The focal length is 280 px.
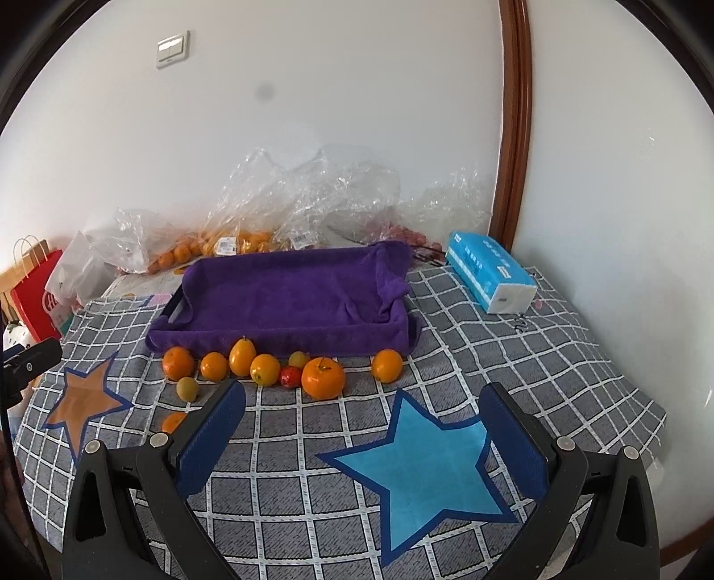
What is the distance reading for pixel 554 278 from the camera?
0.489m

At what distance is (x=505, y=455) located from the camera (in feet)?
0.257

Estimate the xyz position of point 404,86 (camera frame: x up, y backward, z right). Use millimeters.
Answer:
(466, -448, 91)

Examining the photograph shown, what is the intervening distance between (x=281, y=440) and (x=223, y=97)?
2.072ft

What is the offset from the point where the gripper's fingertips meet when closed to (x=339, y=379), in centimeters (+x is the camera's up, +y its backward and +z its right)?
(-3.5, -12.4, -2.3)

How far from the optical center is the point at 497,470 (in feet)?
0.618

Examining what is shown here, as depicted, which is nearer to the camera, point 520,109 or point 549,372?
point 549,372

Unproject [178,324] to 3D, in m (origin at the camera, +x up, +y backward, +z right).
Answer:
(-0.028, -0.321, -0.256)

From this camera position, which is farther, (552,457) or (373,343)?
(373,343)

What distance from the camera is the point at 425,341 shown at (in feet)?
1.054

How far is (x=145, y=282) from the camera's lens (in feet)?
1.429

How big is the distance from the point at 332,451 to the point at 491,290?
0.934 ft

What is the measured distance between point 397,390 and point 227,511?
7.95 inches

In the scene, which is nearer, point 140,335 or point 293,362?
point 293,362

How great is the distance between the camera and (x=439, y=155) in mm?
547

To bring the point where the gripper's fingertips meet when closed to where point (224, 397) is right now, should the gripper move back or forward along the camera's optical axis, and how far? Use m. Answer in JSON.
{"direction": "back", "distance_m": 0.039}

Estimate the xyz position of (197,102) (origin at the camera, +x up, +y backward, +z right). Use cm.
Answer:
(43.8, -39.5, -35.7)

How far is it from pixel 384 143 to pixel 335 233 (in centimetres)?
24.0

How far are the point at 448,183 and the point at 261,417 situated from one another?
53.4 cm

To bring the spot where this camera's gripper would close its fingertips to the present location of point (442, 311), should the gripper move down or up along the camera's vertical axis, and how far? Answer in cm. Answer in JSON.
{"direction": "up", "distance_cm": 2.6}

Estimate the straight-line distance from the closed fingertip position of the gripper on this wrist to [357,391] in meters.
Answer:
0.150

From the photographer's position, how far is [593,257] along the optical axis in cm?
37.2

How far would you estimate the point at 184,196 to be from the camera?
51.1 cm

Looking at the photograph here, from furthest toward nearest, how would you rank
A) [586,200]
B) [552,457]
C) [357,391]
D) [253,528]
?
[586,200]
[357,391]
[253,528]
[552,457]

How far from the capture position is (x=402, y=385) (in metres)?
0.275

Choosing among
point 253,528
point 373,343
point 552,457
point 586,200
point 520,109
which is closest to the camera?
point 552,457
